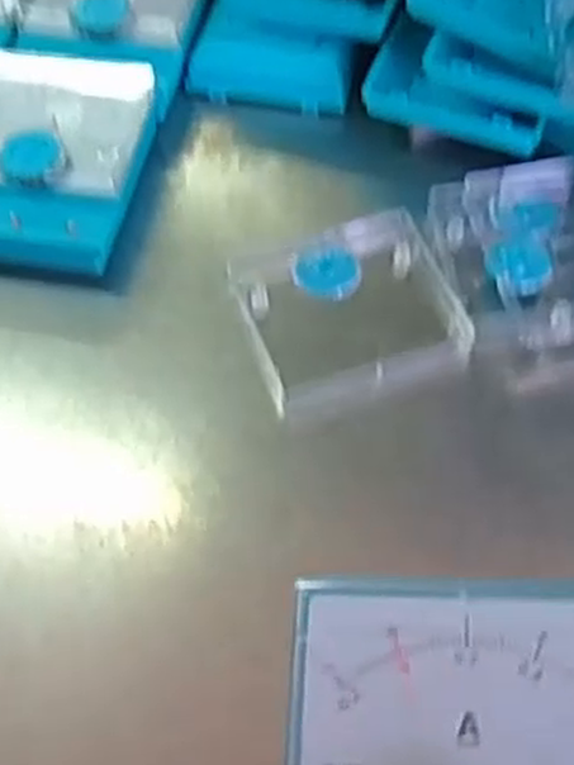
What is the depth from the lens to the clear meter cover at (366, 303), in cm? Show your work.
Edges: (260, 372), (462, 303)
Actual size across the view ~ 10.7 cm
Size in pixels = sqrt((462 - 260)**2 + (372 - 303)**2) = 213 px
Focal length ~ 990 px
Distance from the camera = focal length * actual size / size in pixels = 990 * 10.7 / 213 = 49.7 cm
